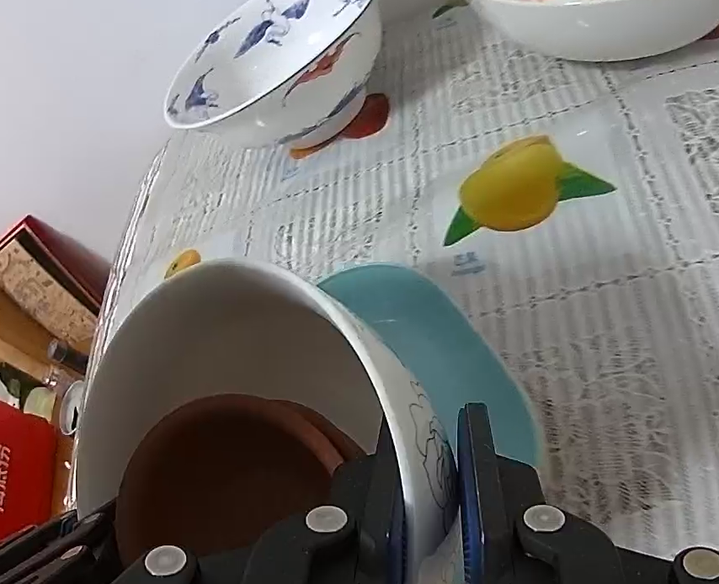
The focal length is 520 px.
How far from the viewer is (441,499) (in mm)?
95

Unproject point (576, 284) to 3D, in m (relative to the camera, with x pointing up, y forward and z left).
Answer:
(0.003, 0.214, -0.095)

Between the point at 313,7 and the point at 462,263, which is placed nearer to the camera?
the point at 462,263

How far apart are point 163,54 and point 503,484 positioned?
498 millimetres

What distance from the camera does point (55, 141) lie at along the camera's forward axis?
533 mm

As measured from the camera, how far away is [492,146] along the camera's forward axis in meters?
0.278

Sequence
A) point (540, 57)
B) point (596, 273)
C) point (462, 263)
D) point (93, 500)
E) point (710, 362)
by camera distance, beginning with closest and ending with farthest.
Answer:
point (93, 500) → point (710, 362) → point (596, 273) → point (462, 263) → point (540, 57)

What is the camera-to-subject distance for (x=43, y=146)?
0.540 meters

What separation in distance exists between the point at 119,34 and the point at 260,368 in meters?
0.437

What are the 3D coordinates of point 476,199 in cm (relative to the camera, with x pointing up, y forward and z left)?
(4.7, 25.5, -5.9)

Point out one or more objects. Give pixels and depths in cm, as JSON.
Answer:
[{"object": "blue-crane patterned bowl", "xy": [277, 50], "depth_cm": 40.3}, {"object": "teal dish", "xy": [433, 337], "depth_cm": 17.9}, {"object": "large white bowl", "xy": [222, 337], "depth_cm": 15.6}]

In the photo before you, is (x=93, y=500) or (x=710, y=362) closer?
(x=93, y=500)

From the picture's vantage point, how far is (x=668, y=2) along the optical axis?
19.0 cm

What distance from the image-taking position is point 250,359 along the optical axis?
156 mm

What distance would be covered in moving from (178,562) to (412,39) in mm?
402

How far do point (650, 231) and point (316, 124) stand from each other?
21.9 cm

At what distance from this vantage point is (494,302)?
0.231 metres

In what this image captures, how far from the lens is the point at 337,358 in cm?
14.2
